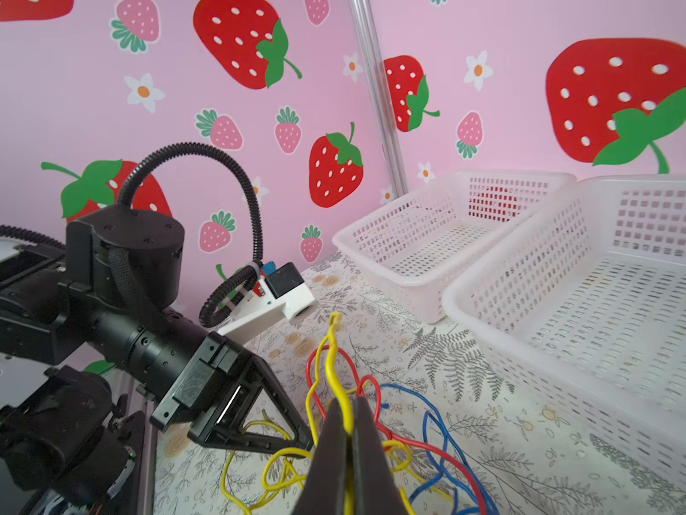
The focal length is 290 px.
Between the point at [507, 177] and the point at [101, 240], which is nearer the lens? Of the point at [507, 177] and the point at [101, 240], the one nearer the lens is the point at [101, 240].
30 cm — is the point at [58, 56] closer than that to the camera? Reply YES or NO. NO
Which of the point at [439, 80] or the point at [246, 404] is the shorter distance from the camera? Of the two, the point at [439, 80] and the point at [246, 404], the one nearest the camera is the point at [246, 404].
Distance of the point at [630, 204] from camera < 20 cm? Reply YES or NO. NO
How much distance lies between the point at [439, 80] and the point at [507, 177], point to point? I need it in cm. Going straight from the point at [439, 80] to the point at [507, 177] covers 26.2 cm.
